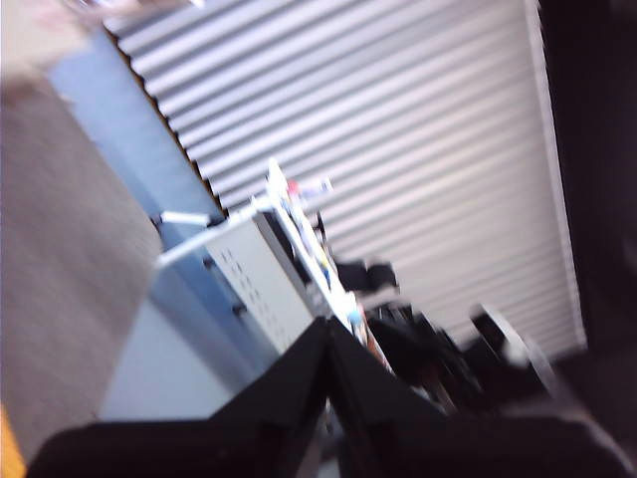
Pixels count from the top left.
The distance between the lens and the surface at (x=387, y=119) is 2.870 m.
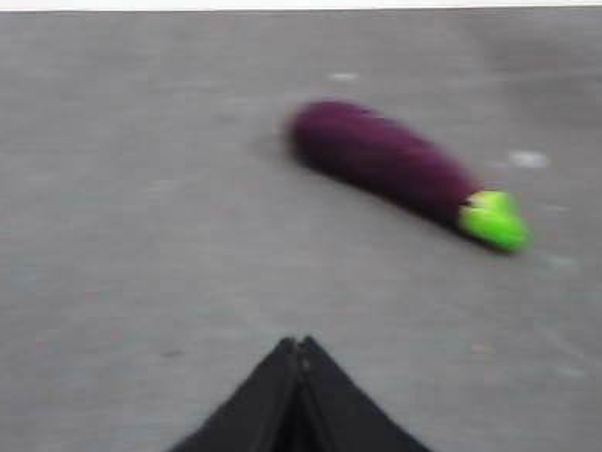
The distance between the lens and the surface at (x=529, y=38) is 0.660 m.
